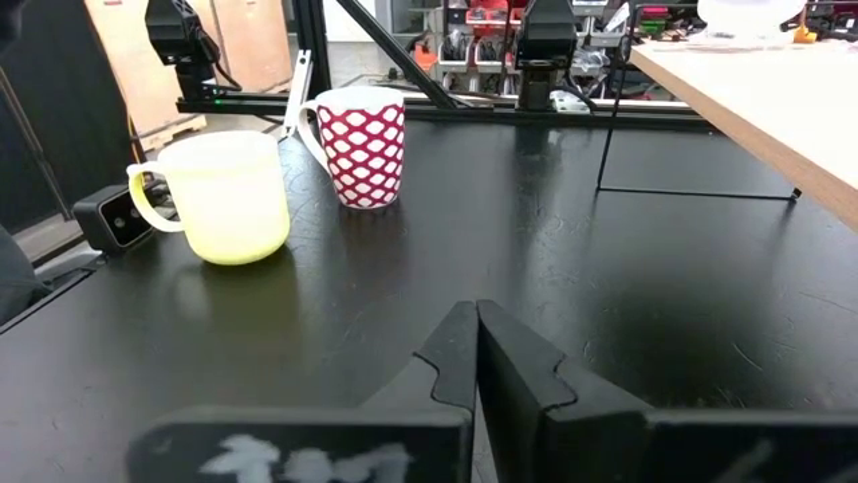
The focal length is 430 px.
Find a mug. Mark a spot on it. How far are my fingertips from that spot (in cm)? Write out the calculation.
Where the fingertips would meet: pixel (472, 316), depth ≈ 10.9 cm
Mug: pixel (219, 167), depth ≈ 31.2 cm
Forward = object depth - fingertip depth = 31.2 - 10.9 = 20.3 cm
Right of the fingertips ≈ -16.4 cm
Down from the fingertips ≈ -7.3 cm
Straight-line distance = √(forward² + right² + down²) = √(20.3² + (-16.4)² + (-7.3)²) = 27.1 cm
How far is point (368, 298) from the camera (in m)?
0.329
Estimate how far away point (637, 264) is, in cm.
36.1
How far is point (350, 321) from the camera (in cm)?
30.8
